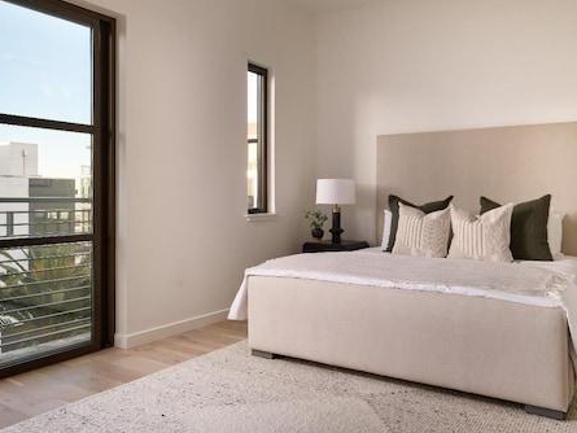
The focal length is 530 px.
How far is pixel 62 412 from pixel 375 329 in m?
1.59

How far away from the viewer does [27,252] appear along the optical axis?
303cm

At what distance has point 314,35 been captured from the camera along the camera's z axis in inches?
216

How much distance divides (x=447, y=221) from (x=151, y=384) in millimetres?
2392

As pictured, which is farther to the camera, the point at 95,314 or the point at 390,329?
the point at 95,314

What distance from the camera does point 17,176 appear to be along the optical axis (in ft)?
9.69

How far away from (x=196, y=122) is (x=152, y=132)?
1.54 ft

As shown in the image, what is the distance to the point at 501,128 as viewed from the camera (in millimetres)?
4515

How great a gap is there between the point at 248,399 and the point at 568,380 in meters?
1.46

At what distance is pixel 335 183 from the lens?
4873 mm

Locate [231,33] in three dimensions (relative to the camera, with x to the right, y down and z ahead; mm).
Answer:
(-472, -1514, 4344)

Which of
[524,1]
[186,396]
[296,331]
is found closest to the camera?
[186,396]

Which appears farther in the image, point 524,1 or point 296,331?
point 524,1

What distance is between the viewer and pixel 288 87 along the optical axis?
5093 mm

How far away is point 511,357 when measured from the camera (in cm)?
254

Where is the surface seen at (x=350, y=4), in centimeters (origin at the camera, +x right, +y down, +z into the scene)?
(60, -206, 518)

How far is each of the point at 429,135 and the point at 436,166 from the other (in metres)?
0.29

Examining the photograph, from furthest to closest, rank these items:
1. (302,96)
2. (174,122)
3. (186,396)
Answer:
(302,96) > (174,122) > (186,396)

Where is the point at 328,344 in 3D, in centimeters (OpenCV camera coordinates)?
(22, 71, 303)

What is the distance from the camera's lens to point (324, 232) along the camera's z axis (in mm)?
5513

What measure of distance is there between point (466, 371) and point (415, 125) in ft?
9.26

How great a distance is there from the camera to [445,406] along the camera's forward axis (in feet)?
8.54

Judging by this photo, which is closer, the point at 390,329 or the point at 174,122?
the point at 390,329
